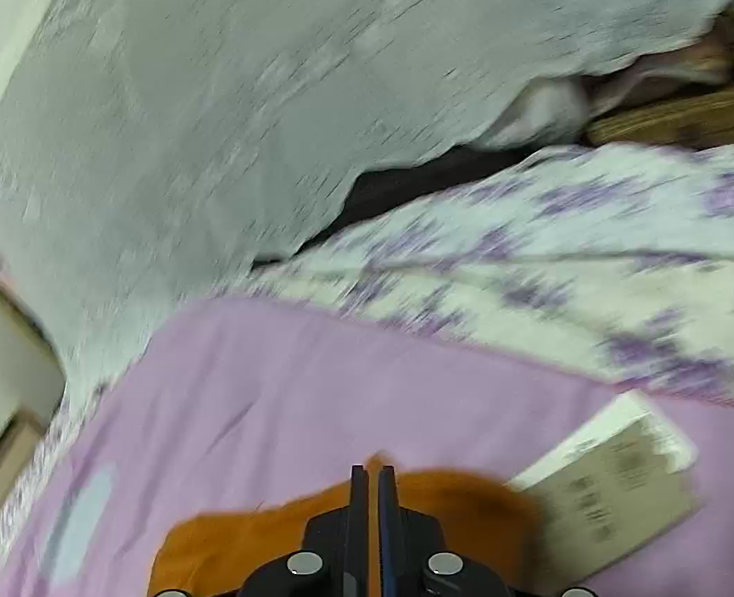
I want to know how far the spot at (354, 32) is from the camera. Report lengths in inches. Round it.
about 15 inches
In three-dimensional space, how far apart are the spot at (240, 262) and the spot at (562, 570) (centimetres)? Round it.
about 60 centimetres
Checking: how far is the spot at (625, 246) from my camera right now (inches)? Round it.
about 8 inches
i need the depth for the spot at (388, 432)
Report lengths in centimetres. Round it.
about 23 centimetres
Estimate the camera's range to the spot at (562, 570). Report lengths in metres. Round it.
about 0.12 metres
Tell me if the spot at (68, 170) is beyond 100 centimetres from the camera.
nope
